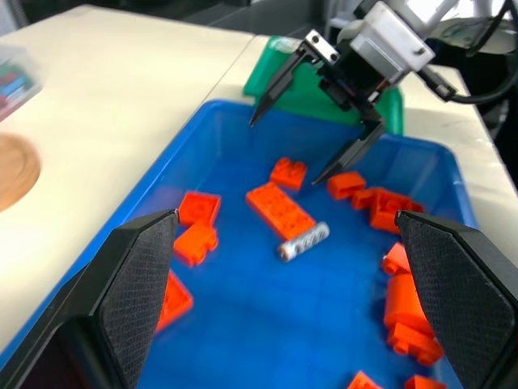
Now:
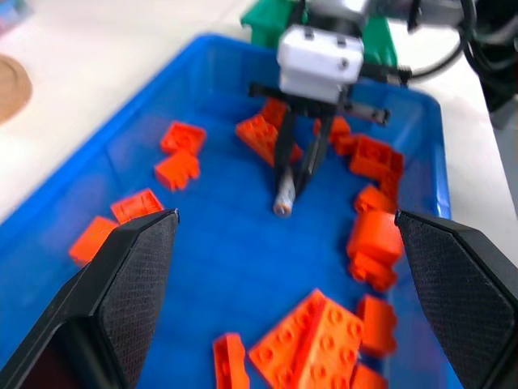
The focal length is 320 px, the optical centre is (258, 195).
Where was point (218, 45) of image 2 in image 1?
[226, 111]
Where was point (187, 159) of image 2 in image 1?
[204, 230]
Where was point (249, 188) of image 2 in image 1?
[271, 256]
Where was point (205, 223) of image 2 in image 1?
[229, 300]
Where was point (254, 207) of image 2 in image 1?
[278, 278]
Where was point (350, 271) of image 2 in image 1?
[390, 343]
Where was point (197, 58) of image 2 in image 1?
[206, 126]
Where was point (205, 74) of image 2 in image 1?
[213, 139]
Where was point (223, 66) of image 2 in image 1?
[231, 130]
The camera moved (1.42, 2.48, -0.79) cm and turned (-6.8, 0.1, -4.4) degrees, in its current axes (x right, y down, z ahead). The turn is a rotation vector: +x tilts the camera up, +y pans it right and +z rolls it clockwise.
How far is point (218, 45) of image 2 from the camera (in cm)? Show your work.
Same point in image 1: (226, 111)
Lens distortion: small
With the camera's turn undone = (226, 111) rotated by (6.8, -0.1, 4.4) degrees = (232, 67)
Parallax in y = 67 - 45 = 22 px
Pixels from centre = 67 - 195 = -128 px
Depth = (focal length × move down - pixels from centre × move ahead) / parallax = (320 × 2.48 - (-128) × (-0.79)) / 22 = (793.6 - 101.12) / 22 = 692.48 / 22 = 31.5 cm
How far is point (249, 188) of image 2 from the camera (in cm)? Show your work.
Same point in image 1: (271, 256)
Lens distortion: small
With the camera's turn undone = (271, 256) rotated by (6.8, -0.1, 4.4) degrees = (267, 218)
Parallax in y = 218 - 188 = 30 px
Pixels from centre = 218 - 195 = 23 px
Depth = (focal length × move down - pixels from centre × move ahead) / parallax = (320 × 2.48 - 23 × (-0.79)) / 30 = (793.6 - (-18.17)) / 30 = 811.77 / 30 = 27.1 cm
